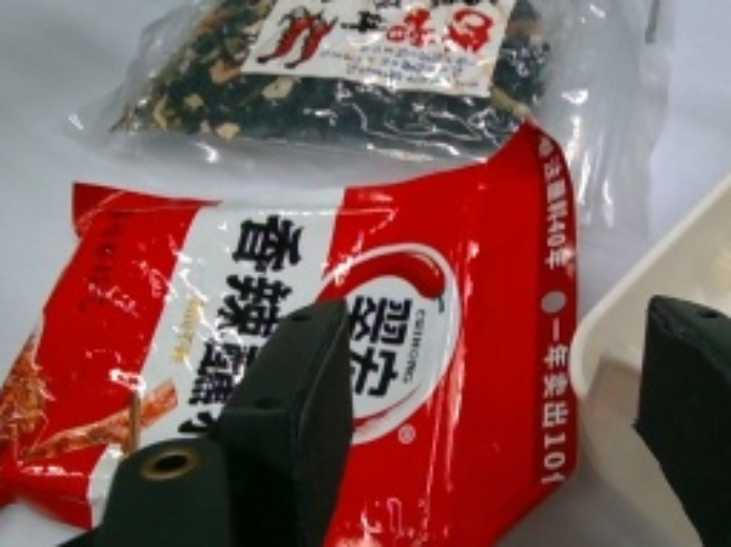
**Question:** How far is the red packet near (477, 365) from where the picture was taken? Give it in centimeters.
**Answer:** approx. 18.9 cm

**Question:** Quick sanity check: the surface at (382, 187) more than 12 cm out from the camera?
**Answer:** yes

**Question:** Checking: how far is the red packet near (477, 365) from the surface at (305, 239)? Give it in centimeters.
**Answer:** approx. 10.0 cm

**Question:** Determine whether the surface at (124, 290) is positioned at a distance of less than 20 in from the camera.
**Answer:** yes

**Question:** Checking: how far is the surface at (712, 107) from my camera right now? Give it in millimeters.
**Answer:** approx. 263 mm

